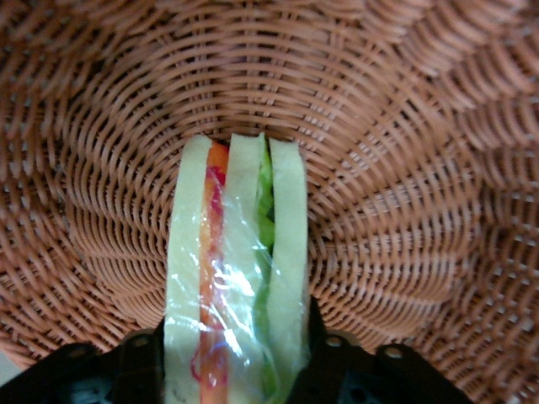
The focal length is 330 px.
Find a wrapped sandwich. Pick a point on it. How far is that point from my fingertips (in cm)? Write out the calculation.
Where the fingertips would meet: pixel (247, 311), depth ≈ 16.3 cm
Wrapped sandwich: pixel (236, 278), depth ≈ 10.8 cm
Ahead = object depth − fingertip depth = 10.8 − 16.3 = -5.5 cm
Right of the fingertips ≈ 0.0 cm
Down from the fingertips ≈ -2.9 cm
Distance = √(ahead² + right² + down²) = √((-5.5)² + 0.0² + (-2.9)²) = 6.2 cm
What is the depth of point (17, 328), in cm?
17.8
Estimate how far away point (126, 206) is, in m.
0.167
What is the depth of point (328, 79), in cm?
12.8
